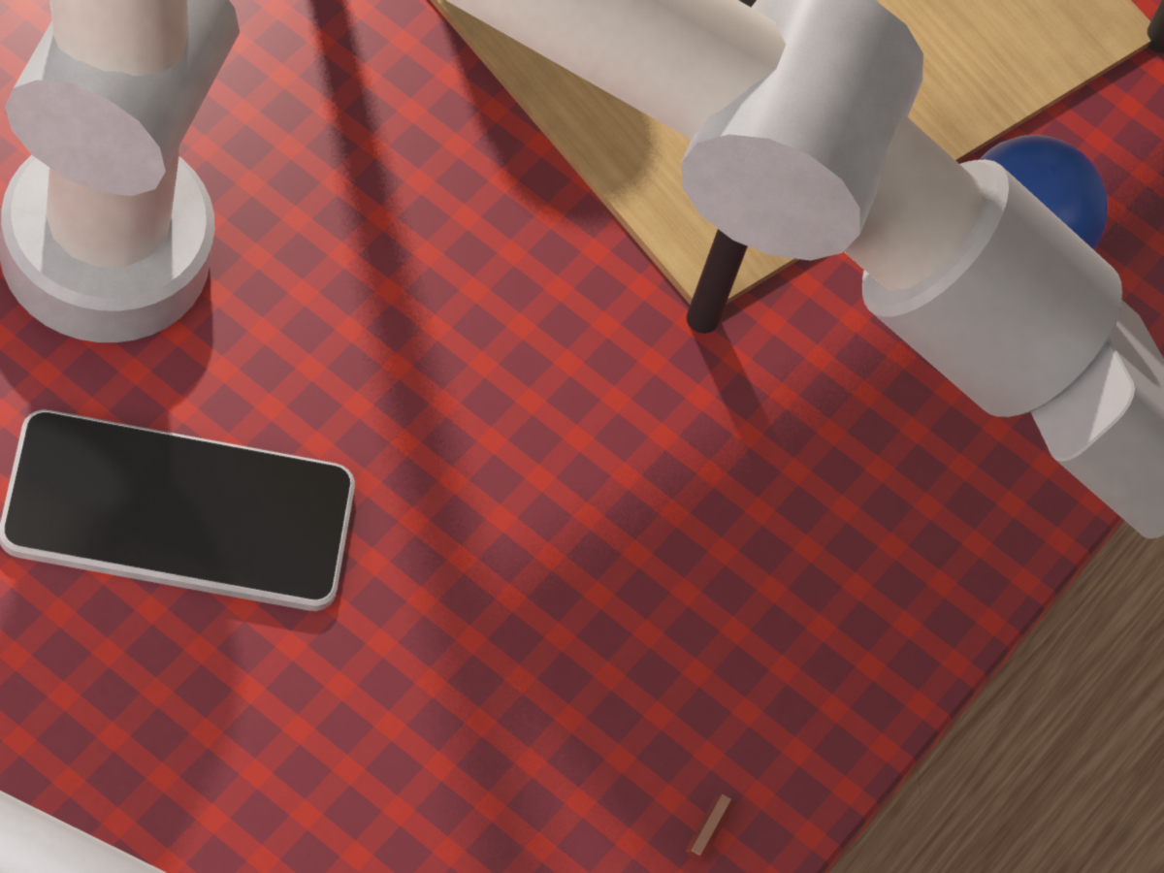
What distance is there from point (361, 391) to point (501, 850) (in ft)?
0.727

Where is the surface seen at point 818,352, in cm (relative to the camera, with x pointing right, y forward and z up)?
(10.6, 169.8, 3.8)

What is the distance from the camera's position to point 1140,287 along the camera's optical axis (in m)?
1.743

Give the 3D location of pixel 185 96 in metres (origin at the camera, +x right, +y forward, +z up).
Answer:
(-0.159, 1.514, 0.136)

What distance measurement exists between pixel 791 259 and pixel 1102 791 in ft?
3.452

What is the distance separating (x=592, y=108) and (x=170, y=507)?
29.0 centimetres

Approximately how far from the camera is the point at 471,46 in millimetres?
1745

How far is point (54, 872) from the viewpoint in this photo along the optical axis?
114.5 cm

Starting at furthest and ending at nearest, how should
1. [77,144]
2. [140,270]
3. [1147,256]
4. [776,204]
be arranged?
[1147,256] > [140,270] > [77,144] > [776,204]

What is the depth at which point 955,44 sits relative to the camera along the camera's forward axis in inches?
70.38

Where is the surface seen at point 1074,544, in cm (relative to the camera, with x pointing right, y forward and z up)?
(21.8, 167.1, -4.8)

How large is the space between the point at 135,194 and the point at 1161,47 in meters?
0.541

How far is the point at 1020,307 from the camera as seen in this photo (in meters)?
1.406

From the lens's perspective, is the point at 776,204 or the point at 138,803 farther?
the point at 138,803

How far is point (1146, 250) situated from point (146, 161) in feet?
1.639

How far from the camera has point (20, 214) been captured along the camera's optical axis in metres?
1.624

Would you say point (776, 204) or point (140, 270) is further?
point (140, 270)

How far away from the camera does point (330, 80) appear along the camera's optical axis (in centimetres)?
172.6

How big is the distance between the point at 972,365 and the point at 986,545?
255 mm

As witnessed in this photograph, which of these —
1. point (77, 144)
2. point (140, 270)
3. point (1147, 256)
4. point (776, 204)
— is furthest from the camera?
point (1147, 256)

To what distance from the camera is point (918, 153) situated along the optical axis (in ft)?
4.572

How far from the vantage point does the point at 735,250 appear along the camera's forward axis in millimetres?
1632
